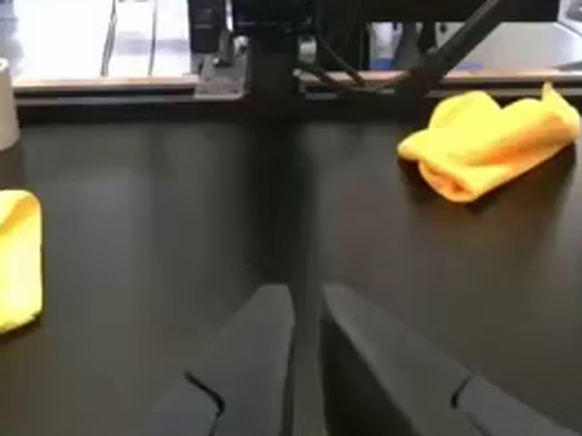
<question>Find the real distance, not the image one, between the point at <175, 339> and the point at <277, 116>.</question>
<answer>37.8 cm.</answer>
<question>Find the real distance, not the image one, between the point at <459, 52> and the point at <335, 372>.</question>
<answer>69.0 cm.</answer>
<question>Find the real distance, not the image one, between the point at <306, 291> and the point at <282, 156>.</question>
<answer>21.5 cm.</answer>
